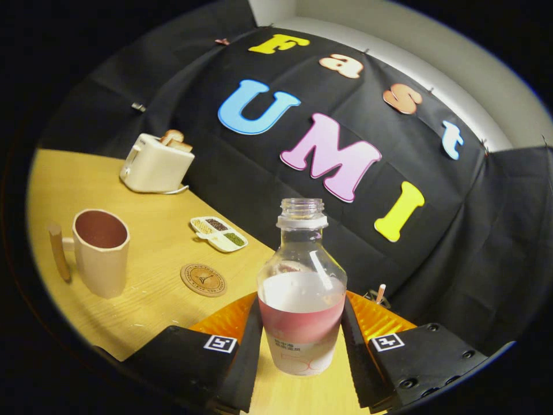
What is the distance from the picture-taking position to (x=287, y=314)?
0.093 m

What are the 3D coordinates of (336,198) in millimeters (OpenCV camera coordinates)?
(229, -41, 697)

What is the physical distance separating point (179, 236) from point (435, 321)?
1.114 meters

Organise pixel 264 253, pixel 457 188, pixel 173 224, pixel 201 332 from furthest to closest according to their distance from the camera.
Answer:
pixel 457 188 → pixel 264 253 → pixel 173 224 → pixel 201 332

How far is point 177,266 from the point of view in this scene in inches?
11.33

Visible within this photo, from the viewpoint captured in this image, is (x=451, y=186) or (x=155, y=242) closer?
(x=155, y=242)

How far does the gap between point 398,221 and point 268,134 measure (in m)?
0.686

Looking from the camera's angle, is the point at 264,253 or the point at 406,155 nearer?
the point at 264,253

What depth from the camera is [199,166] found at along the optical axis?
0.739 metres

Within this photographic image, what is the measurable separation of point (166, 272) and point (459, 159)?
132.2 cm

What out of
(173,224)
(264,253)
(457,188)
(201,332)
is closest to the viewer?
(201,332)

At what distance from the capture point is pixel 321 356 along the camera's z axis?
98 millimetres

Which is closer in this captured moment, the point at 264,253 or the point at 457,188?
the point at 264,253

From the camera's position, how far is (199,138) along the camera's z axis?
73.6cm

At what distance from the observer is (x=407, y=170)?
67.2cm

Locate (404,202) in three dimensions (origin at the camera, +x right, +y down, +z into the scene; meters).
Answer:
(0.544, -0.033, 0.676)

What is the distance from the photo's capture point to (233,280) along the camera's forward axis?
12.94 inches

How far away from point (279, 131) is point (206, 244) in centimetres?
55.5

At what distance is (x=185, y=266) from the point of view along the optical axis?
293 mm

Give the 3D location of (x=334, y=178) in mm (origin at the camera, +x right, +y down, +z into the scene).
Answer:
(222, -128, 694)

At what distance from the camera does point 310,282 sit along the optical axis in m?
0.097

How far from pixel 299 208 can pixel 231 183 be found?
0.658 metres

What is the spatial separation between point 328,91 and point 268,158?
0.468 metres
